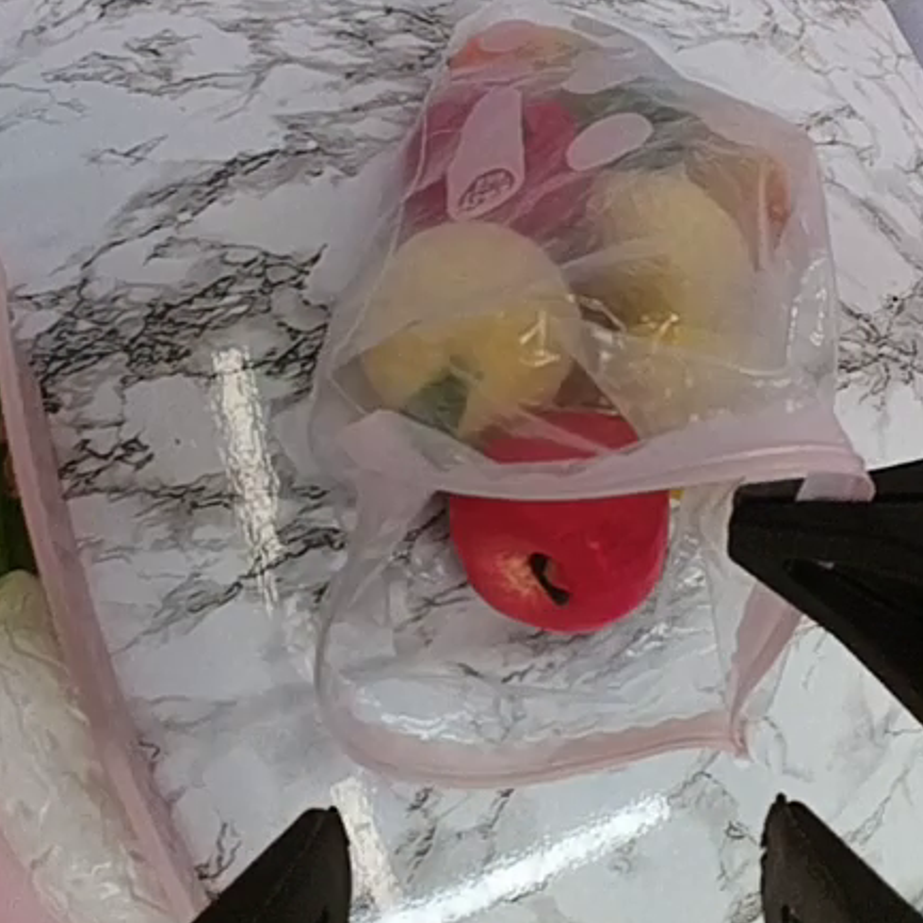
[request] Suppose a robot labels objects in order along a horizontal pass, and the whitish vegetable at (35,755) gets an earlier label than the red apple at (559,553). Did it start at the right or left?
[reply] left
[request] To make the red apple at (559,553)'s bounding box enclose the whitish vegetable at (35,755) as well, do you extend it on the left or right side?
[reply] left
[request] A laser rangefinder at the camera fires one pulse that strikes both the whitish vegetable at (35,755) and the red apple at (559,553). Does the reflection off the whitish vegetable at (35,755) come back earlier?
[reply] yes
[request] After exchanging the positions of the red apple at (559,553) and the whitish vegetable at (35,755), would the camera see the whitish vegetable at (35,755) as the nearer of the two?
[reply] no
